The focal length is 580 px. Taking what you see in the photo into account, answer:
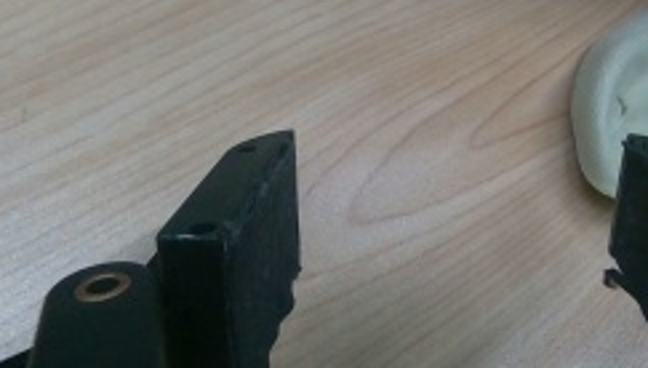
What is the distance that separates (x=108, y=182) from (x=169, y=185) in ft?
0.041

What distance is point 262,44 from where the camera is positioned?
6.19 inches

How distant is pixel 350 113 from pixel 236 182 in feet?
0.236

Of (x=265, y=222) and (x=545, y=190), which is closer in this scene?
(x=265, y=222)

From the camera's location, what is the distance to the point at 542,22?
0.177 m

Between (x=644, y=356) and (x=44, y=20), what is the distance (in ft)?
0.539

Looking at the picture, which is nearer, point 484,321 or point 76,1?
point 484,321

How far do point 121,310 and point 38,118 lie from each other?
0.284 ft

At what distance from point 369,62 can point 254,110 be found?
35 millimetres

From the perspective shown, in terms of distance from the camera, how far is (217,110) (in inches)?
5.68

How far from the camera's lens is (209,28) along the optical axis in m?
0.158

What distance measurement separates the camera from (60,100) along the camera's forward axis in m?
0.141

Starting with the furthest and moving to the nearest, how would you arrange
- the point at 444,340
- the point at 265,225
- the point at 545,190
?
the point at 545,190
the point at 444,340
the point at 265,225

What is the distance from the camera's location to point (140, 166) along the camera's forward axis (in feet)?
0.439

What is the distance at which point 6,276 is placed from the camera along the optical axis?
0.390 ft

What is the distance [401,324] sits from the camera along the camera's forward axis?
0.398ft

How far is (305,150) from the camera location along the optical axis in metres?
0.141

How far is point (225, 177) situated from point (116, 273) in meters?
0.019

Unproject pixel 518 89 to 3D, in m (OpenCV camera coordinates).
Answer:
(0.056, -0.027, 0.160)

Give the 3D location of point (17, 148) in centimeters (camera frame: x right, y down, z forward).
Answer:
(-6.5, -0.8, 13.3)

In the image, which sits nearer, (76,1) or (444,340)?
(444,340)

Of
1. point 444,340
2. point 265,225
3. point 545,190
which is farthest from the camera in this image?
point 545,190

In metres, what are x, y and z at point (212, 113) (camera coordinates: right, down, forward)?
(-0.026, -0.017, 0.144)
